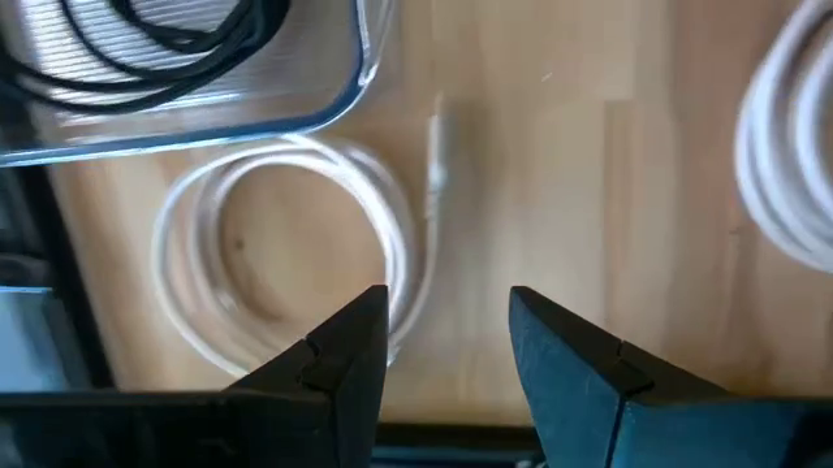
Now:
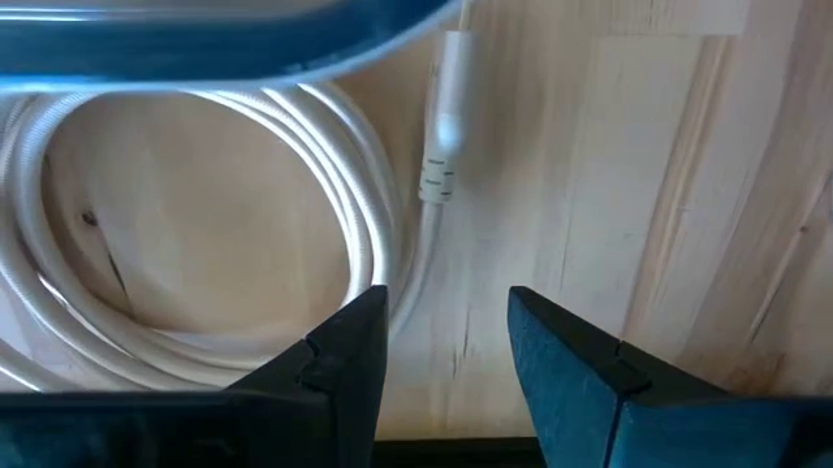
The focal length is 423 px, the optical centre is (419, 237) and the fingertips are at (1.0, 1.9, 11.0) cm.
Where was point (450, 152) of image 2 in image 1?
[440, 186]
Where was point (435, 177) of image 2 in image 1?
[433, 202]
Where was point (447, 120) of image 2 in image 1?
[436, 167]
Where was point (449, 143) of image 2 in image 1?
[439, 181]
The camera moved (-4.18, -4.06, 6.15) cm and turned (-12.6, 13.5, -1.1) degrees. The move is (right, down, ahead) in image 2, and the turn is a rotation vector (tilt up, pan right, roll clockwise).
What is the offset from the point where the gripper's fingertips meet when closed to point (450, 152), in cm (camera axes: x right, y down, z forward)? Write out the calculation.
Same point in image 1: (440, 186)
Lens distortion: small
With the camera's turn undone = (440, 186) rotated by (12.6, -13.5, 1.1) degrees = (339, 85)
Parallax in x = 339 - 450 = -111 px
Pixels from centre = 339 - 419 = -80 px
Depth = (focal length × move right - pixels from centre × move ahead) / parallax = (423 × (-4.18) - (-80) × 6.15) / (-111) = (-1768.14 - (-492)) / (-111) = -1276.14 / (-111) = 11.5 cm
Right of the camera = (x - centre x) × depth / focal length = (450 - 419) × 11.5 / 423 = 0.8 cm
Down from the camera = (y - centre y) × depth / focal length = (152 - 237) × 11.5 / 423 = -2.3 cm
Offset = (right, down, depth) - fingertips = (0.8, -2.3, 11.5) - (1.0, 1.9, 11.0) = (-0.2, -4.2, 0.5) cm
Would closing now pinch that exact spot? no
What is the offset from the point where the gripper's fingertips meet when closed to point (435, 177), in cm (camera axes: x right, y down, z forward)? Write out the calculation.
Same point in image 1: (433, 202)
Lens distortion: small
With the camera's turn undone = (433, 202) rotated by (12.6, -13.5, 1.1) degrees = (332, 102)
Parallax in x = 332 - 435 = -103 px
Pixels from centre = 332 - 419 = -87 px
Depth = (focal length × move right - pixels from centre × move ahead) / parallax = (423 × (-4.18) - (-87) × 6.15) / (-103) = (-1768.14 - (-535.05)) / (-103) = -1233.09 / (-103) = 12.0 cm
Right of the camera = (x - centre x) × depth / focal length = (435 - 419) × 12.0 / 423 = 0.5 cm
Down from the camera = (y - centre y) × depth / focal length = (177 - 237) × 12.0 / 423 = -1.7 cm
Offset = (right, down, depth) - fingertips = (0.5, -1.7, 12.0) - (1.0, 1.9, 11.0) = (-0.5, -3.6, 1.0) cm
Would closing now pinch that exact spot? no
